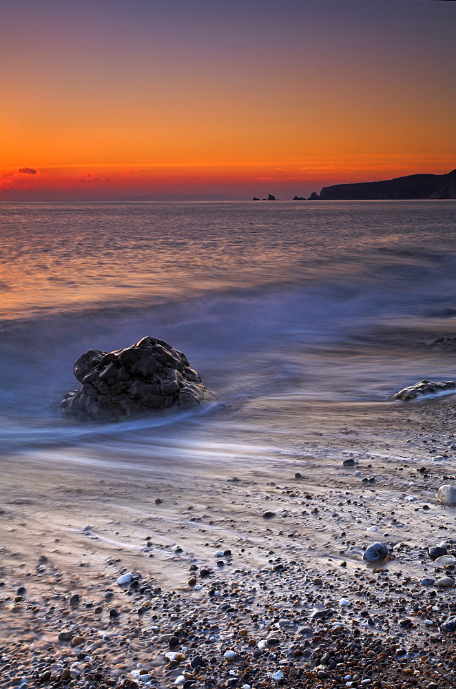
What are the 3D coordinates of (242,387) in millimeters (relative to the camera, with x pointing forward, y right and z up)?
(7422, 185, -565)

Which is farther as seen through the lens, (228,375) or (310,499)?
(228,375)

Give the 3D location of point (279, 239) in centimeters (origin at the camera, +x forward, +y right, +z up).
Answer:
(3322, 301, 617)

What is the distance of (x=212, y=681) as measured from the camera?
217 cm

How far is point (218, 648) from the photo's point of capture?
2326mm

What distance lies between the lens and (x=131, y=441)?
5.40m

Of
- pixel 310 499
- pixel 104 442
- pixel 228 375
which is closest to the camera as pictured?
pixel 310 499

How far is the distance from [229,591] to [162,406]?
3.61 metres

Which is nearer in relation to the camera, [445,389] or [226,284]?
[445,389]

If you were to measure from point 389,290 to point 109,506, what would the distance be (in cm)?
1494

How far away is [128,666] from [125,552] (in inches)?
34.4

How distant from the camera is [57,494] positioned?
13.2 feet

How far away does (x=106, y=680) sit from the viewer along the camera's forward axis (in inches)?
86.5

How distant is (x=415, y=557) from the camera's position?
285 centimetres

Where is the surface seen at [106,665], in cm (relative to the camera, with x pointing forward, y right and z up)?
(227, -49, -129)

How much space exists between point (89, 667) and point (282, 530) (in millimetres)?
1314

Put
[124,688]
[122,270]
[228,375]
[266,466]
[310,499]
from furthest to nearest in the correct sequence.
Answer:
[122,270], [228,375], [266,466], [310,499], [124,688]

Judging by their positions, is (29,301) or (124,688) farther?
(29,301)

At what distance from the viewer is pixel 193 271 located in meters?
19.1

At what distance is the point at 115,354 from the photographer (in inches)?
264

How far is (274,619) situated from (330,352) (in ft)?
24.3

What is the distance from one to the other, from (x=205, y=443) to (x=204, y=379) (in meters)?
3.09

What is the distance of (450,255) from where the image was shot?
2391cm
